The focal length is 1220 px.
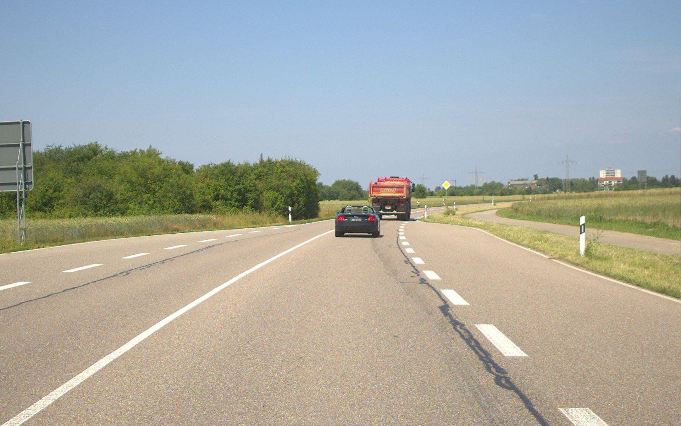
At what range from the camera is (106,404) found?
9.06 meters

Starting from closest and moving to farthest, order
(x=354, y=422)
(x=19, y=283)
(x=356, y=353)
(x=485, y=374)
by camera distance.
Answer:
(x=354, y=422), (x=485, y=374), (x=356, y=353), (x=19, y=283)

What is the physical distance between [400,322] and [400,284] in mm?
6966

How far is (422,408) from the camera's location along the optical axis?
8.93 meters

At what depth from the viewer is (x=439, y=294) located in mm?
20081

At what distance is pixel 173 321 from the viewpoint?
15.1m

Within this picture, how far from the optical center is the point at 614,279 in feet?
81.2

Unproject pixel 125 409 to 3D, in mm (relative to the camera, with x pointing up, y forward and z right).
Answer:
(-1445, 8821, -1542)

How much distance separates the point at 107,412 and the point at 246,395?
1242 millimetres

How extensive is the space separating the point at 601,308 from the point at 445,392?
872 cm

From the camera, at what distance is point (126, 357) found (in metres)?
11.6

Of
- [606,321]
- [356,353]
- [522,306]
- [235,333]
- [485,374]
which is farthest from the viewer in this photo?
[522,306]

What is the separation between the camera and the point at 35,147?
4081cm

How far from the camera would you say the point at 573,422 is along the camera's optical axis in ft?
27.9

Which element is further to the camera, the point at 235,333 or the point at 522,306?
the point at 522,306

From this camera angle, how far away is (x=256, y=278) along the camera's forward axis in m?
23.5

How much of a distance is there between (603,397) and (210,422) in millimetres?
3221

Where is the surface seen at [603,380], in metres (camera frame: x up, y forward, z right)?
(-1.48, 10.54, 2.31)

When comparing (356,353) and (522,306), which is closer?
(356,353)

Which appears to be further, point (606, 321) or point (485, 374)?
point (606, 321)

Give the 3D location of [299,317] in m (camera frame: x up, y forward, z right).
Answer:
(-1.41, 15.91, -0.50)

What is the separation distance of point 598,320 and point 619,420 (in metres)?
7.30

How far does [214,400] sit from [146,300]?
9.38 meters
